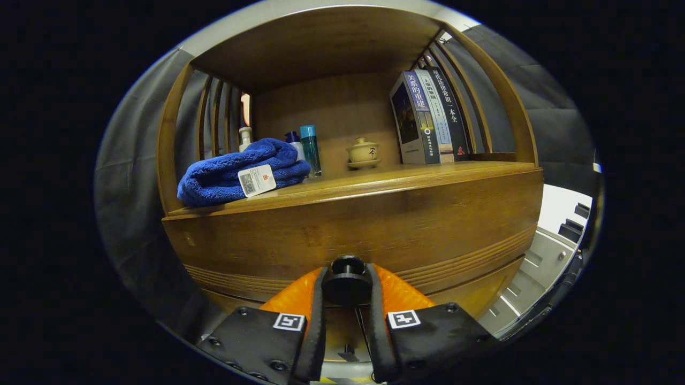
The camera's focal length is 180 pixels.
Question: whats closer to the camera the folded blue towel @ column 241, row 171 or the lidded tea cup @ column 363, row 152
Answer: the folded blue towel

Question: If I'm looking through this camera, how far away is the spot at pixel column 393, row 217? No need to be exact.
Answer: 14 centimeters

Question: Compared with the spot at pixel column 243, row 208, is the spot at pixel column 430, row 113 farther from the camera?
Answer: yes

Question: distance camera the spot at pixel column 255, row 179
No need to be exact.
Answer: 20 centimeters

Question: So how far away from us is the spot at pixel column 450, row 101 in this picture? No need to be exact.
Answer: 28 centimeters

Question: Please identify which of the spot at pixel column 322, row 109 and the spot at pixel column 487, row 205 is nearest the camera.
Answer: the spot at pixel column 487, row 205

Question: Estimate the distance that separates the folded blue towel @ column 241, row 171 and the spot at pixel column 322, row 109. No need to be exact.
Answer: 41 centimeters

